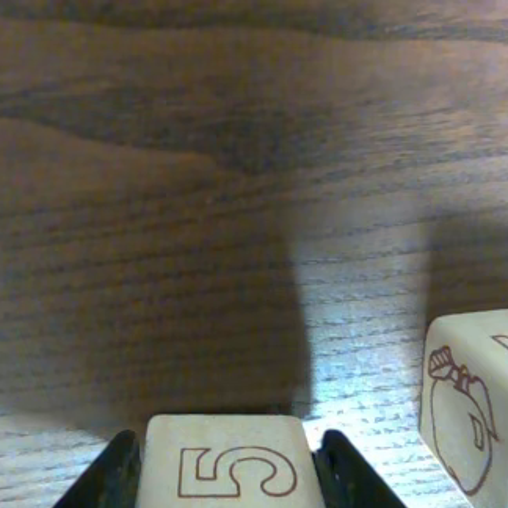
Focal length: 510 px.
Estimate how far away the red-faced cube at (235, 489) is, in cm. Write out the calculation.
Physical size ~ 2.8 cm
Edges: (138, 489), (319, 489)
Size in pixels = 319 - 138 = 181 px
Depth = focal length * physical size / size in pixels = 510 * 2.8 / 181 = 7.9 cm
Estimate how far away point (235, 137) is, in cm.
8.6
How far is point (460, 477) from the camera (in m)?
0.092
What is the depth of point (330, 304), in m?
0.097
